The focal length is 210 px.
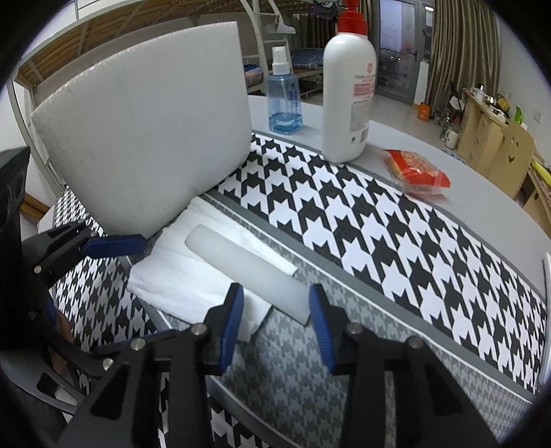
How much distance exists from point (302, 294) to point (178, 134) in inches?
6.13

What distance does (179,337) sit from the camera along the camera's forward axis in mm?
71

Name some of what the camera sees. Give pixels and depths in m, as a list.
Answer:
- blue spray bottle (283, 99): 0.242 m
- folded white tissue (186, 279): 0.144 m
- big white foam block (144, 123): 0.117 m
- white foam stick (248, 268): 0.141 m
- white pump bottle (347, 92): 0.154 m
- red snack packet (415, 173): 0.176 m

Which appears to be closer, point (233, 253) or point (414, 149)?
point (233, 253)

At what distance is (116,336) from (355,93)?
11.79 inches

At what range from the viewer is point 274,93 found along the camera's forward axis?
0.237m

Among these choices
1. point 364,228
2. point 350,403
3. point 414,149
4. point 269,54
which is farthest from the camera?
point 269,54

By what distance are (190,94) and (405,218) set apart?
21.5 centimetres

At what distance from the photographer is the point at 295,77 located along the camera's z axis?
0.223 meters

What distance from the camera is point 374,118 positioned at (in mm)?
2024

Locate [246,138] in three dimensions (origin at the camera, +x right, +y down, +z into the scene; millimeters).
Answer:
(-32, -103, 206)

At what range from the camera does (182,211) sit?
19.7cm

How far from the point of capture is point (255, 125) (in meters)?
0.307

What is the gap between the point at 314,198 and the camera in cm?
19.3

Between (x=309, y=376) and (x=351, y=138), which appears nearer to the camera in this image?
(x=309, y=376)

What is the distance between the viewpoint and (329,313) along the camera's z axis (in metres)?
0.092

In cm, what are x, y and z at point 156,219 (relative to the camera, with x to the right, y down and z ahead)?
(-11.2, -1.5, 17.4)

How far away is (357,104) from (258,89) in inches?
75.88
